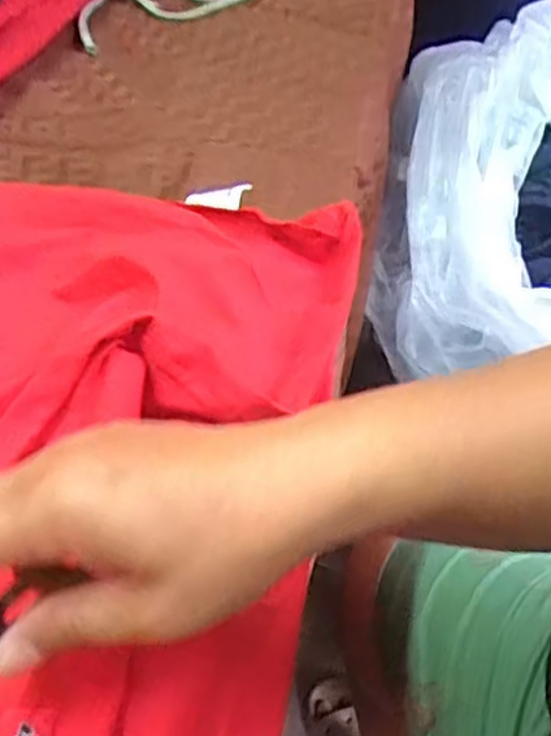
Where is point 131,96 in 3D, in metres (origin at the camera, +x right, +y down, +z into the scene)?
(-0.099, -0.185, 0.561)

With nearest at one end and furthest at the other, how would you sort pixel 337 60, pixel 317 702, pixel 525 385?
pixel 525 385 → pixel 337 60 → pixel 317 702

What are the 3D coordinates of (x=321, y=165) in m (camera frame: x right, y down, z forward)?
(0.029, -0.124, 0.495)

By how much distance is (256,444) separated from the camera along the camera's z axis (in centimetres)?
23.6

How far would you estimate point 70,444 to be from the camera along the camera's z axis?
0.234 meters

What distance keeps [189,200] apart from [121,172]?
0.065m

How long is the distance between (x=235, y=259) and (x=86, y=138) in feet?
0.598

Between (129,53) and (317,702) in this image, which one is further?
(317,702)

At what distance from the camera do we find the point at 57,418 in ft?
1.071

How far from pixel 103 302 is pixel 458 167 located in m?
0.268

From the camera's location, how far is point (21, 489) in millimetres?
221

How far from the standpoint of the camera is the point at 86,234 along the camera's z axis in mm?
421

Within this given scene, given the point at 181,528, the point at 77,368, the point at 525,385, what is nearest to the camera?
the point at 181,528

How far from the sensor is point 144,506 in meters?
0.214

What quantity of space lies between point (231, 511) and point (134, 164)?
336mm

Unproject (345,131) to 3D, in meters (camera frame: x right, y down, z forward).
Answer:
(0.047, -0.154, 0.527)

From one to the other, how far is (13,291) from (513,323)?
0.331 meters

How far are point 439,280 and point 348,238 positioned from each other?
0.611ft

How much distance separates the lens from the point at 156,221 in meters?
0.423

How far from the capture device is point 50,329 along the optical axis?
39.4 cm

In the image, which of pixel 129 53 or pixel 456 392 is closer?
pixel 456 392

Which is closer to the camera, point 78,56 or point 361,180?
point 361,180

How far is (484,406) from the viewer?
0.847 ft
